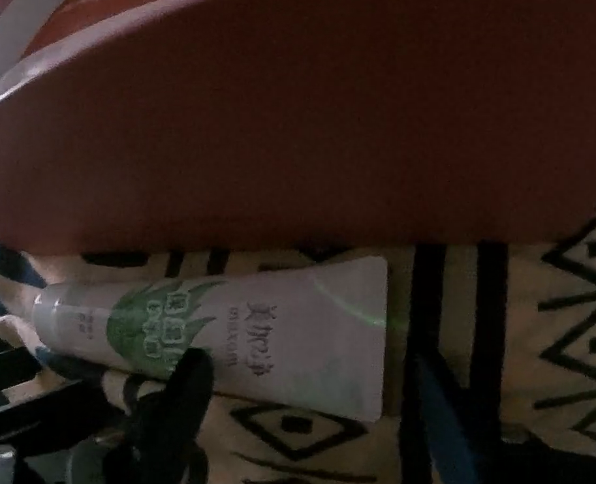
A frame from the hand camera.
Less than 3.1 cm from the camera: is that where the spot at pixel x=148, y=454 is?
nope
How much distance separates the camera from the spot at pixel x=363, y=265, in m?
I'd say 0.123 m.
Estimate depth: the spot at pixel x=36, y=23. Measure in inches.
Roughly 8.1 in.
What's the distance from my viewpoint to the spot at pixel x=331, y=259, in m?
It's 0.142 m away.
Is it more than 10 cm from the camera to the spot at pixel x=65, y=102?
nope
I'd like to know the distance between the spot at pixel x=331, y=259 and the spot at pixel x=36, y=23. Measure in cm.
My estimate is 26.0 cm.
